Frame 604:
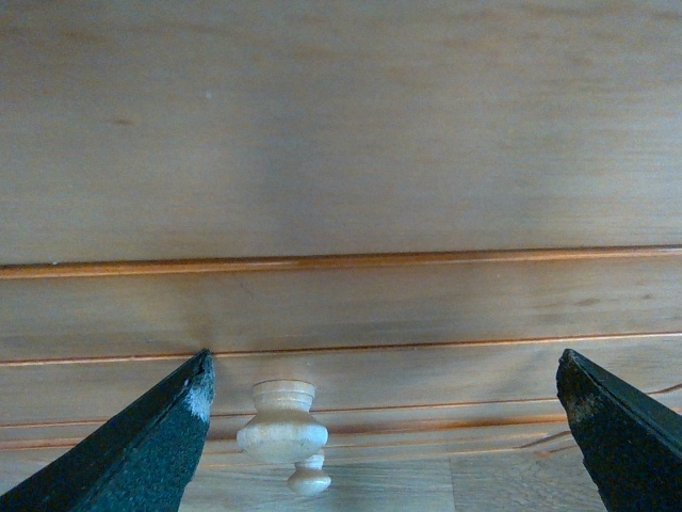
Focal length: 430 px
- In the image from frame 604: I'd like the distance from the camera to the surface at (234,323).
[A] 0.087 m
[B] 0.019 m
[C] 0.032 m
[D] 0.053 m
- A
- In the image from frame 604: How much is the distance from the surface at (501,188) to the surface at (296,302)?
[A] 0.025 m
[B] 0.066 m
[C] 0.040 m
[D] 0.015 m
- C
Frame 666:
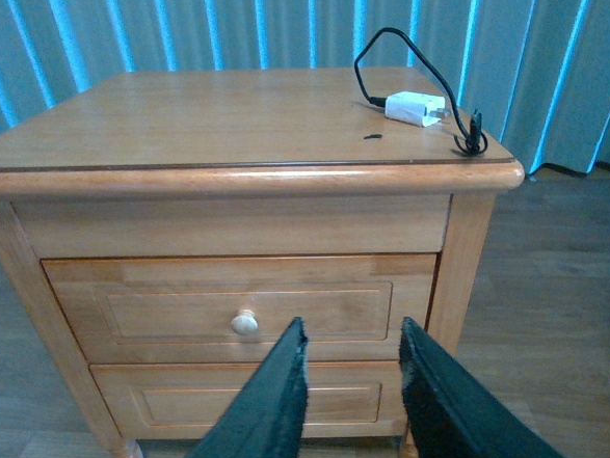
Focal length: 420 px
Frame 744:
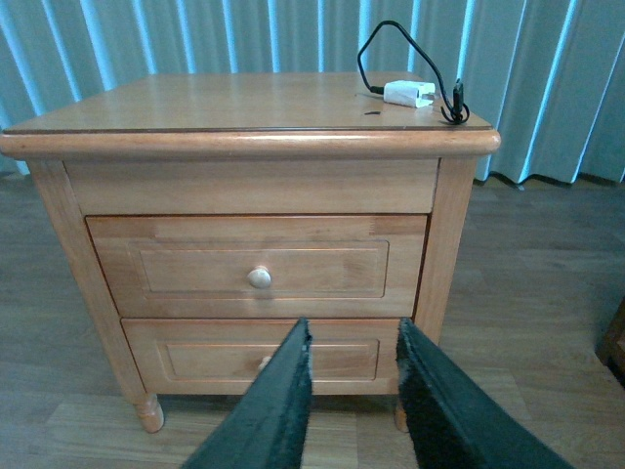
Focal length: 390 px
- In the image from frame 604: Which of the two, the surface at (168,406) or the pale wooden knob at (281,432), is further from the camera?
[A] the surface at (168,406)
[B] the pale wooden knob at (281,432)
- B
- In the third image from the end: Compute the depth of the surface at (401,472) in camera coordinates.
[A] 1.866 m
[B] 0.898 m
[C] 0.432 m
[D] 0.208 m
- C
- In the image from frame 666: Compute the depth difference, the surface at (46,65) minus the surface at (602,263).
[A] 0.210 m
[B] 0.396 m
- A
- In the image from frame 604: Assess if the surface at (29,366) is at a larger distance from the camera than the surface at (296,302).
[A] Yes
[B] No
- A
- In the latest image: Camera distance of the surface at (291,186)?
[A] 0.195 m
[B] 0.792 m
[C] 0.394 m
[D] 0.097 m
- C
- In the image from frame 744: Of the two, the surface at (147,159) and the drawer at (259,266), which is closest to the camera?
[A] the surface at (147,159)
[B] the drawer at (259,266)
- A
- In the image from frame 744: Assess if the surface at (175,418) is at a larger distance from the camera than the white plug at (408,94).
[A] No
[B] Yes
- B
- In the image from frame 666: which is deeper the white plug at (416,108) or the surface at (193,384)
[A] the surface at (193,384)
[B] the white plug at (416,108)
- A
